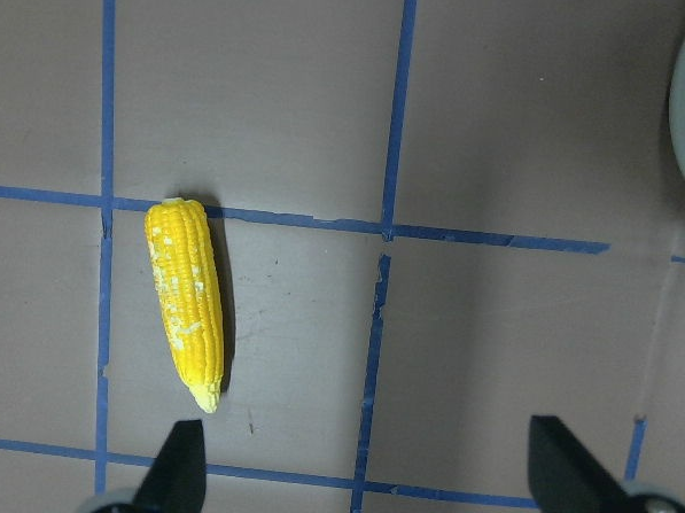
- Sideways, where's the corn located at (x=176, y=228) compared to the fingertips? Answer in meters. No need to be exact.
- 0.12 meters left
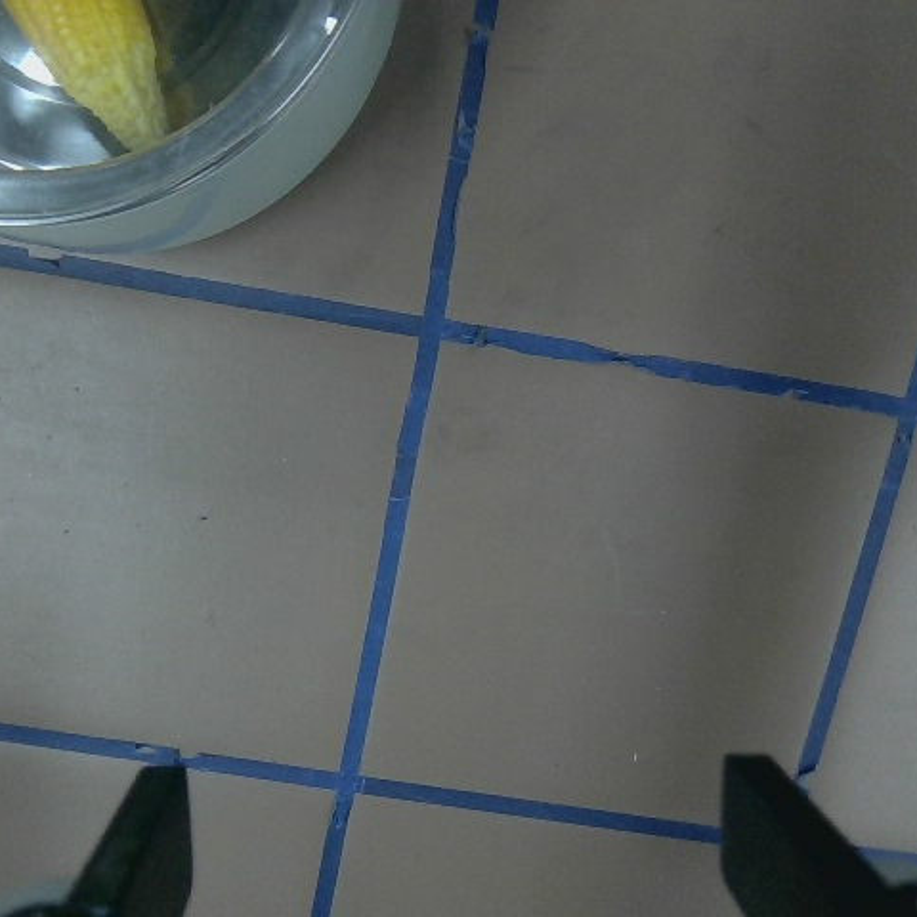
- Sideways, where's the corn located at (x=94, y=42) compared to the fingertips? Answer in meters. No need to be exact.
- 0.11 meters left
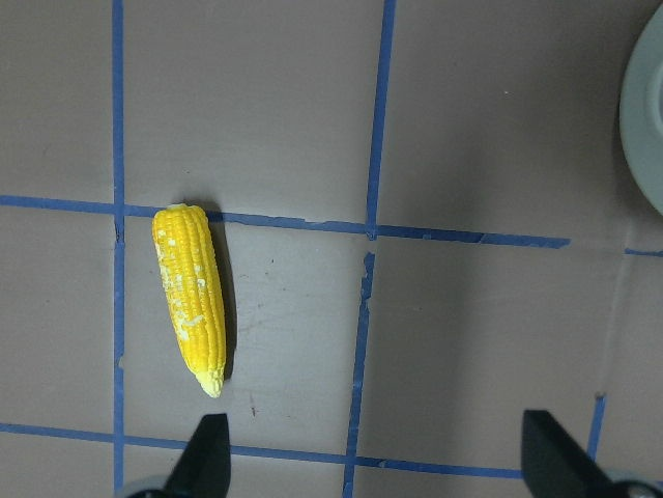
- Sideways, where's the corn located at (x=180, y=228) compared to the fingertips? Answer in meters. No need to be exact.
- 0.14 meters left
